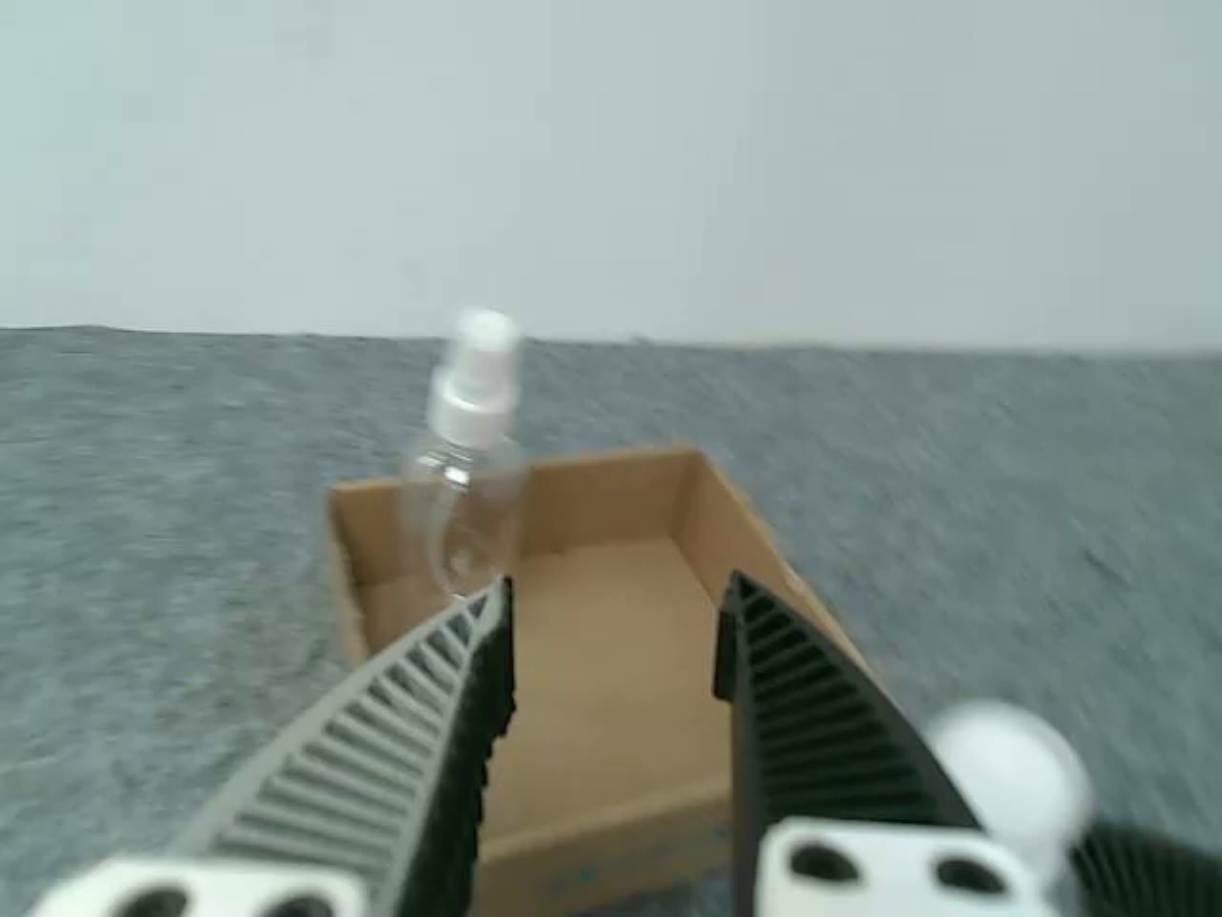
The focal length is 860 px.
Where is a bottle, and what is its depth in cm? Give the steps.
Position in the image: (464, 469)
Edges: (401, 466), (526, 466)
Apparent size = 526 - 401 = 125 px
Actual size ≈ 4.3 cm
Depth = focal length · actual size / apparent size = 860 · 4.3 / 125 = 29.6 cm
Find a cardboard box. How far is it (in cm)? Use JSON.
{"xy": [608, 791], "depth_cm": 30.2}
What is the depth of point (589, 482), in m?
0.366
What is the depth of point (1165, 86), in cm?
50.8
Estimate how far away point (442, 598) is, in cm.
32.3
